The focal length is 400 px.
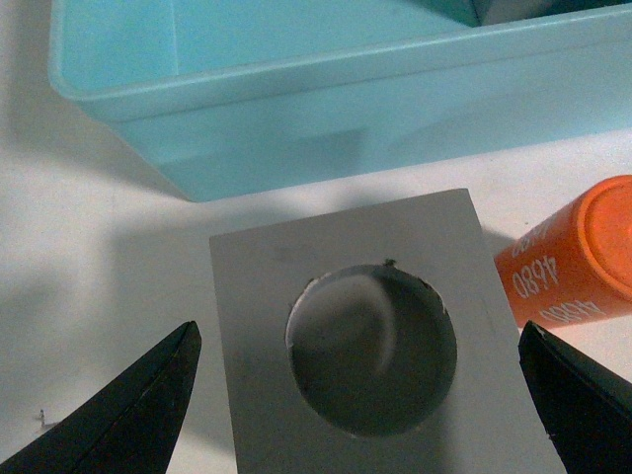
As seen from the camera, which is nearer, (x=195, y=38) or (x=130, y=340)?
(x=130, y=340)

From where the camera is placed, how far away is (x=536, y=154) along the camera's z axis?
0.223 m

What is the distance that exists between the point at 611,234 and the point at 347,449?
0.107m

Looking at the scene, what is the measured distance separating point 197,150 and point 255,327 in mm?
82

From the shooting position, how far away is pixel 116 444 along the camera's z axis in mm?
66

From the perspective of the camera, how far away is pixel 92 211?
8.68 inches

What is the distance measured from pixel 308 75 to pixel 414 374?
0.098m

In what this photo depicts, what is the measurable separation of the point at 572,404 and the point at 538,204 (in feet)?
0.519

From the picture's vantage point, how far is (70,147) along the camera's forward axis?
235mm

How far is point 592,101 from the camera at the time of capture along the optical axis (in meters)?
0.180

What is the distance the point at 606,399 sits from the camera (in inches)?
2.85

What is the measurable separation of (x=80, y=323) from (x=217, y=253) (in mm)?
122

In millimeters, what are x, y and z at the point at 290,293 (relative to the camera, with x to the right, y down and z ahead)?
(-8, 16, 121)

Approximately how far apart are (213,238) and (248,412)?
5.4cm

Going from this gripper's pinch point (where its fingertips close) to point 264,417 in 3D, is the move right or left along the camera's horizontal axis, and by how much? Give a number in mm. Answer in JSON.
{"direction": "left", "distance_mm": 23}

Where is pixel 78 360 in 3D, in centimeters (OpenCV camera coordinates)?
(-11.8, 5.9, 19.4)

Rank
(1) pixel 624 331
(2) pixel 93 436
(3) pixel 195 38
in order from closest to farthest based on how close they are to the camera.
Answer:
(2) pixel 93 436 → (1) pixel 624 331 → (3) pixel 195 38

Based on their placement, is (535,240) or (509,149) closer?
(535,240)

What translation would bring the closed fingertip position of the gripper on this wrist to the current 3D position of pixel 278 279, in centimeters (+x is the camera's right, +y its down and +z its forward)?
(-2.0, -1.0, 2.0)

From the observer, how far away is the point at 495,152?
223mm

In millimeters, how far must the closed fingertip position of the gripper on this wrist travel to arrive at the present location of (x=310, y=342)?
22

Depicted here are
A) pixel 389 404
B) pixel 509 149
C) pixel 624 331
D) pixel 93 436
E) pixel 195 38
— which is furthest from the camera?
pixel 195 38

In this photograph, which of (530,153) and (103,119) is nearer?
(103,119)

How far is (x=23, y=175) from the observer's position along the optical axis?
22.9 centimetres

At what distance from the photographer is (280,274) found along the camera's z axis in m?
0.123

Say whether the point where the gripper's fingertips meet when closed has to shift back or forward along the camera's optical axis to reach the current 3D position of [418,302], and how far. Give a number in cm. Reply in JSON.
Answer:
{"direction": "forward", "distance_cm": 2.2}

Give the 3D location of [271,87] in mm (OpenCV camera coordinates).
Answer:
(-15, -50, 128)
